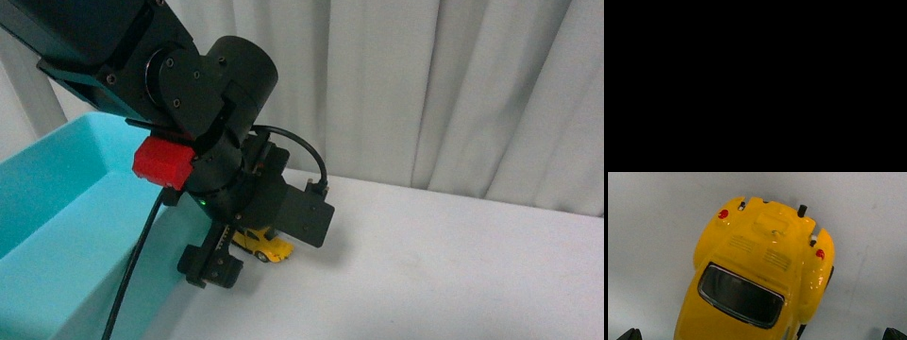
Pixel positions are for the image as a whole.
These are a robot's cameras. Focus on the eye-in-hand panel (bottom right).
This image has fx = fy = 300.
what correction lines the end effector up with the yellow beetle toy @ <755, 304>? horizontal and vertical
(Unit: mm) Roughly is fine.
left by 2; up by 21
